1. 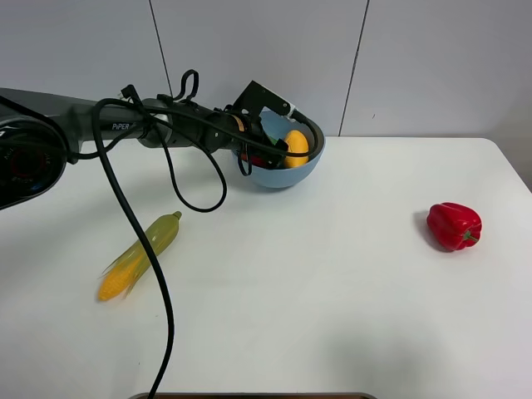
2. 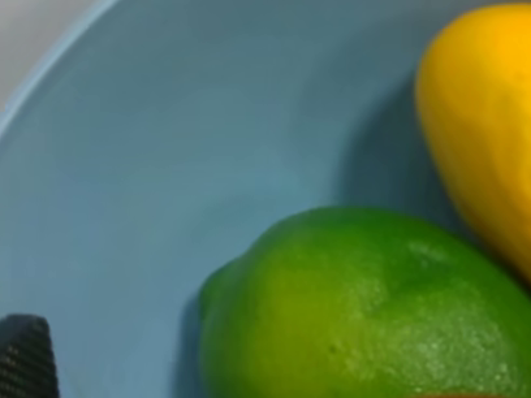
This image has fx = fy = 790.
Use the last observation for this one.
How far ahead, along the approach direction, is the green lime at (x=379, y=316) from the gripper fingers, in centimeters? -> About 2.5 cm
